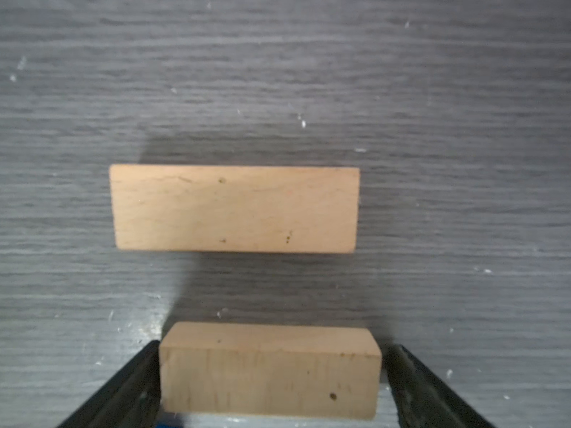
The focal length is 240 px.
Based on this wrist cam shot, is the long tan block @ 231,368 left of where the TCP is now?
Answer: Yep.
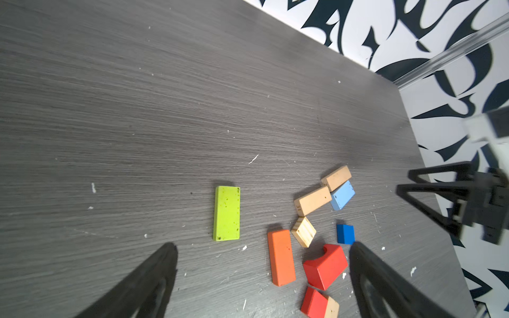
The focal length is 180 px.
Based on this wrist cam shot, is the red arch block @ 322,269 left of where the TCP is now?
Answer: Nope.
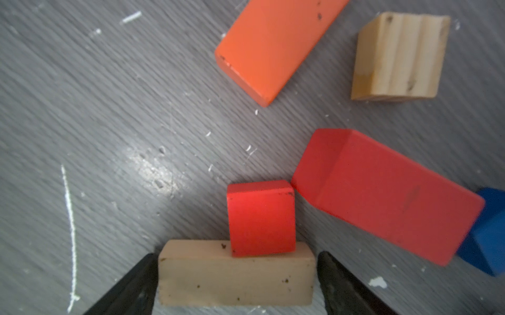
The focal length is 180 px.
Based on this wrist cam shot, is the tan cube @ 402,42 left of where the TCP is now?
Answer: Nope.
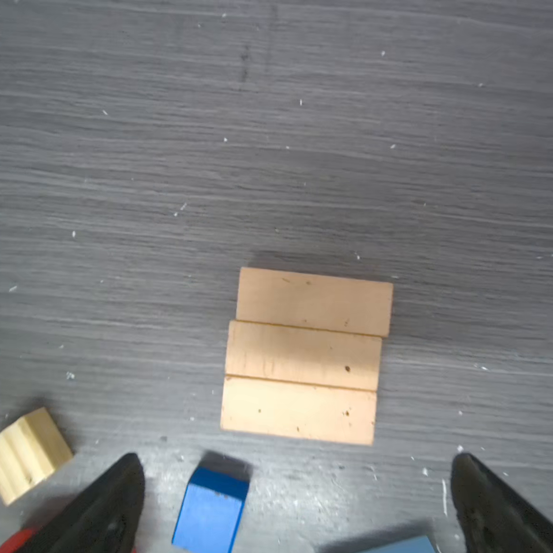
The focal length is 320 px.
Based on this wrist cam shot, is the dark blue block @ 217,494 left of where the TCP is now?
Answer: Yep.
